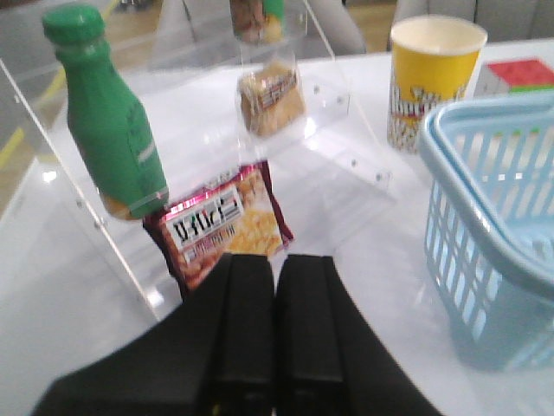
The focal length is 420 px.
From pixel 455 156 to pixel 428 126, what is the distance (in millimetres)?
49

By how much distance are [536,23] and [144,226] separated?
3.549 feet

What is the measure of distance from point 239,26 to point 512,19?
84.9 centimetres

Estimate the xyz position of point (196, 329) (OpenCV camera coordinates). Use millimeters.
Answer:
(-15, 26, 79)

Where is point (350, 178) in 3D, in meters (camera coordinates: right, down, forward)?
(0.104, -0.015, 0.611)

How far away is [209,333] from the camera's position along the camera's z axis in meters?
0.078

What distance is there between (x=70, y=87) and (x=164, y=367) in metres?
0.330

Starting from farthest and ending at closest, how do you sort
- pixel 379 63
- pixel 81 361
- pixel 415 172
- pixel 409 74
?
pixel 379 63, pixel 415 172, pixel 409 74, pixel 81 361

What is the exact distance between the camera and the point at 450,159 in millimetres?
345

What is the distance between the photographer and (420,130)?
382 millimetres

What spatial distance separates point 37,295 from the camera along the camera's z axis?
0.489 m

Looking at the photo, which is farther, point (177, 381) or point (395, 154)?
point (395, 154)

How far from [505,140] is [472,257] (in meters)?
0.143

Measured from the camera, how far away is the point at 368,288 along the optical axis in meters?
0.473

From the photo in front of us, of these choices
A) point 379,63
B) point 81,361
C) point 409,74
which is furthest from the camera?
point 379,63

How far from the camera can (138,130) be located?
37.1 cm

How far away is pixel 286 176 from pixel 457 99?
0.256 metres

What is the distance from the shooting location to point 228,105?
0.783 meters

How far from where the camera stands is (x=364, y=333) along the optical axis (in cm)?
8.3

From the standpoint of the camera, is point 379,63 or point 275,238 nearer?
point 275,238

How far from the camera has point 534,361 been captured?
0.379 m

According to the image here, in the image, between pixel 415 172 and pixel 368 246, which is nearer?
pixel 368 246

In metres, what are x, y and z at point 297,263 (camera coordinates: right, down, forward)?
(0.005, 0.019, 0.108)
